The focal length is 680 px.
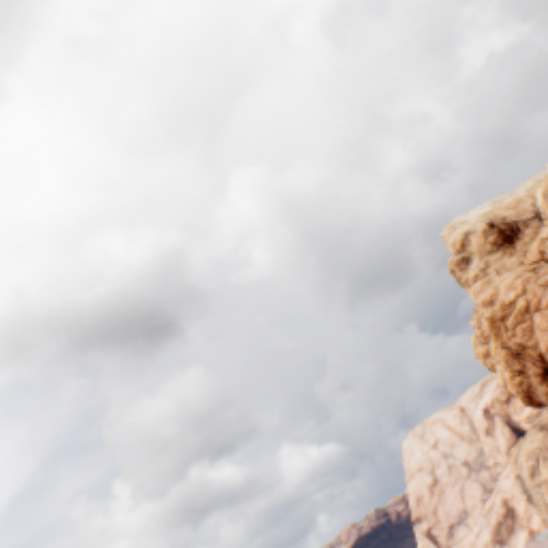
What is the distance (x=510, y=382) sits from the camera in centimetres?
7253

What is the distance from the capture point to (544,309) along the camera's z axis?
66.6 m

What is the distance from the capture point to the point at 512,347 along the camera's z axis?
6981cm

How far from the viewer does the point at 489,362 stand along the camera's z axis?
76.9 m

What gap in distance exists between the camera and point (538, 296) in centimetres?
6720

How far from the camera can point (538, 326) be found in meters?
66.9

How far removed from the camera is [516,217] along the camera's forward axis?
8025cm
